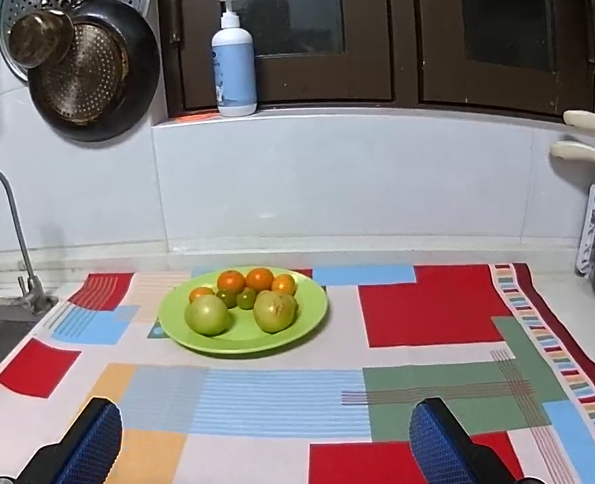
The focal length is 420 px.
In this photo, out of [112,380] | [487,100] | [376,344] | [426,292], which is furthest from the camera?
[487,100]

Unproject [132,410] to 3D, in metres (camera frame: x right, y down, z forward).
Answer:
(-0.168, 0.170, 0.378)

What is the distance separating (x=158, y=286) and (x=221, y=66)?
35.1 cm

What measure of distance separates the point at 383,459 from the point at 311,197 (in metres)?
0.408

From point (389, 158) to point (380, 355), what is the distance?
11.71 inches

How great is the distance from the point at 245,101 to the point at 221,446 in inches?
18.51

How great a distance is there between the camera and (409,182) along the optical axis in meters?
0.623

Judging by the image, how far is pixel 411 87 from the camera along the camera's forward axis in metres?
0.634

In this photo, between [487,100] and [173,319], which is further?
[487,100]

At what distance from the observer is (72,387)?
407 mm

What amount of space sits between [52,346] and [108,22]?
1.506 feet

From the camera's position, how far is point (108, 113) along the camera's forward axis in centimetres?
55.0

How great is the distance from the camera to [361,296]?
1.946 feet

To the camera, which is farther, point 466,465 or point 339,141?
point 339,141

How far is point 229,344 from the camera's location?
47.0cm

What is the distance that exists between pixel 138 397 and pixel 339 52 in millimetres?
571

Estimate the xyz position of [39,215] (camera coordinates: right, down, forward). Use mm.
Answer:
(-462, -57, 651)

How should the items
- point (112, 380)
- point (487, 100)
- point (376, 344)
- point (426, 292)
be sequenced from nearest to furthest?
point (112, 380) < point (376, 344) < point (426, 292) < point (487, 100)

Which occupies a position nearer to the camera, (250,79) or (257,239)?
(250,79)

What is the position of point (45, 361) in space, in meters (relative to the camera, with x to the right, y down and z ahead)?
(-0.319, 0.147, 0.445)

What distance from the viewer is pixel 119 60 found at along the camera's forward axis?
514mm

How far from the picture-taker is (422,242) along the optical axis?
25.58 inches

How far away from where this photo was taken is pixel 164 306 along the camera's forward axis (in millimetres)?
540
